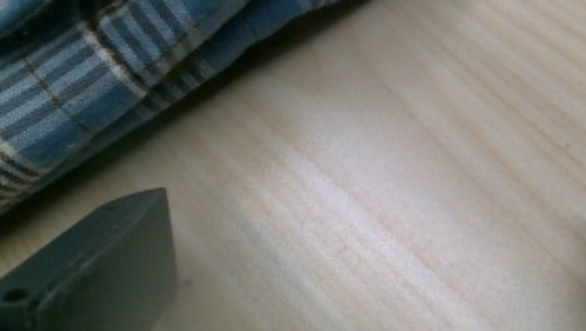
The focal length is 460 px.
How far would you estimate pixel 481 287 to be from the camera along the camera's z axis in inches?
3.58

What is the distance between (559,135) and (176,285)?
0.311 ft

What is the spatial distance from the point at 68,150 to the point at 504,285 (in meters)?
0.093

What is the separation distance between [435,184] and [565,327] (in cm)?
4.0

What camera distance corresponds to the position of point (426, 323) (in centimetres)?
8.9

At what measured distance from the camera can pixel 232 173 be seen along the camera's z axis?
111 mm

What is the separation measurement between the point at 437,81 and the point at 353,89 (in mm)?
22

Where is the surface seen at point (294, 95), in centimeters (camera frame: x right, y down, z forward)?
(0.1, -1.8, 11.9)

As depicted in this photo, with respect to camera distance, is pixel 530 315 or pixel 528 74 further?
pixel 528 74

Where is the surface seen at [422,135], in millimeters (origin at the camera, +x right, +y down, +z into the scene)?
(32, -7, 109)

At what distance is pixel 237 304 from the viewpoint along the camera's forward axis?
0.096 m

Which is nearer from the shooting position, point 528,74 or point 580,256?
point 580,256

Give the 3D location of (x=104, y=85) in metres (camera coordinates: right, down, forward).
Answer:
(-0.035, -0.015, 0.092)

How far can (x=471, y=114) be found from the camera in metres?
0.110

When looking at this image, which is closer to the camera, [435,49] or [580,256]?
[580,256]

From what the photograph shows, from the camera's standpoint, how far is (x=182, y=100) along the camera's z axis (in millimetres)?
122

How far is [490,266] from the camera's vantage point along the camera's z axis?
0.093m

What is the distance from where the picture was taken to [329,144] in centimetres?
11.1

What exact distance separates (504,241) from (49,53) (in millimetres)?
98

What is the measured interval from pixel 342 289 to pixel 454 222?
0.029m

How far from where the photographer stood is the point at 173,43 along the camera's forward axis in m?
0.091
